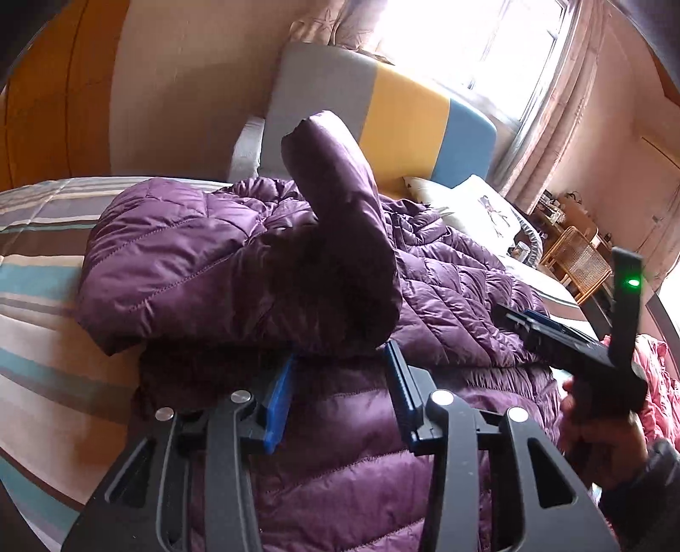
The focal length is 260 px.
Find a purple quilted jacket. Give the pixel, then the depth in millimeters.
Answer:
(446,288), 250 millimeters

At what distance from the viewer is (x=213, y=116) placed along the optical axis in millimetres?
913

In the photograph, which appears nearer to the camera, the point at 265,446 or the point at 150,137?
the point at 265,446

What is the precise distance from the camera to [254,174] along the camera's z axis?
0.488 m

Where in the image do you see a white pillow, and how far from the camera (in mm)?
[480, 207], 765 mm

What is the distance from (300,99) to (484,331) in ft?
2.988

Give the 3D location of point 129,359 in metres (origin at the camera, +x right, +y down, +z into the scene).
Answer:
(-0.133, 0.048, 0.121)

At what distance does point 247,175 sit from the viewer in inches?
18.91

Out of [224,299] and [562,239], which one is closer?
[224,299]

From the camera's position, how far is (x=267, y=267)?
13.4 cm

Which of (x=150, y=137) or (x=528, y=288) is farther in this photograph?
(x=150, y=137)

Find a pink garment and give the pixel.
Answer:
(659, 382)

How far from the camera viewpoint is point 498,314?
22.8 cm

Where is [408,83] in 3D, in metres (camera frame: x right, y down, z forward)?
(0.272, -0.790, 0.783)

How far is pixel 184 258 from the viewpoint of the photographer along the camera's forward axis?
4.82 inches

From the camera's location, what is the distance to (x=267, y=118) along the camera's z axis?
2.486 ft

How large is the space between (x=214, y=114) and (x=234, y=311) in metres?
1.224

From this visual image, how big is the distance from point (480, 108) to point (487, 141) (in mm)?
325

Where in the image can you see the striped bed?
[43,297]

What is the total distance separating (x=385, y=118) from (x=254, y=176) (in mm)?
652

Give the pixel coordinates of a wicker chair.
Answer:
(578, 258)

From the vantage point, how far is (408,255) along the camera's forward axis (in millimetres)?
266
